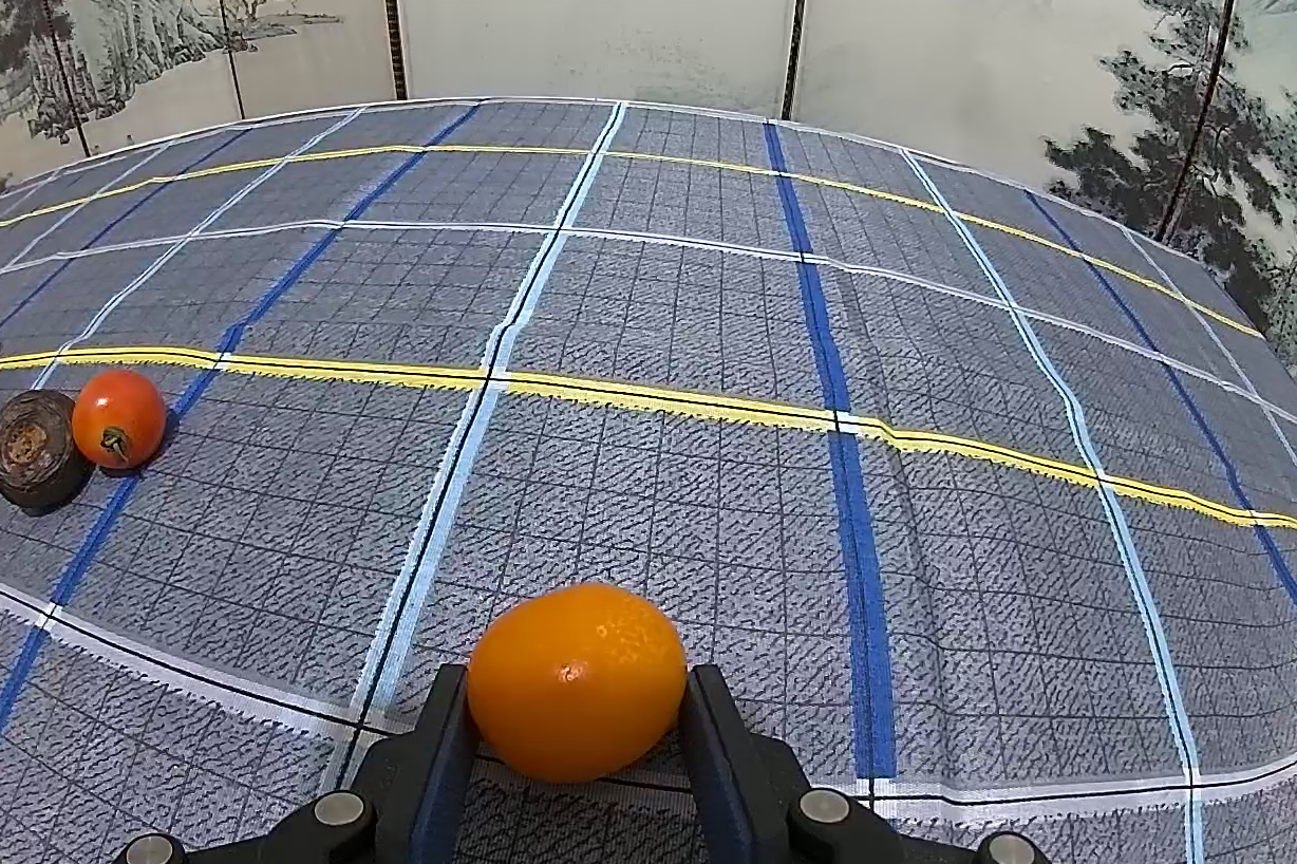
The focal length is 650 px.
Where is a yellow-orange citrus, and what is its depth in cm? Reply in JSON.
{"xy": [576, 680], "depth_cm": 9.9}
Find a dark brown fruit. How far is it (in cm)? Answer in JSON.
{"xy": [36, 466], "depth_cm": 15.1}
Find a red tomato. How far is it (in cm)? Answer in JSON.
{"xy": [117, 409], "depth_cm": 15.5}
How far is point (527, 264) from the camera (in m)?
0.238
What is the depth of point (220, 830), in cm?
10.7
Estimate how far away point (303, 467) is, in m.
0.170
